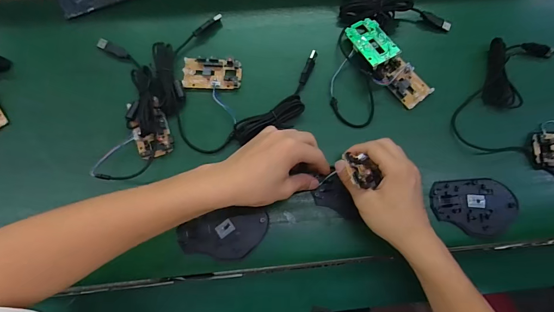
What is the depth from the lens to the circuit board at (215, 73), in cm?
44.6
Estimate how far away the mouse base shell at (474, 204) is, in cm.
41.4
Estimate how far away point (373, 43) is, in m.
0.45
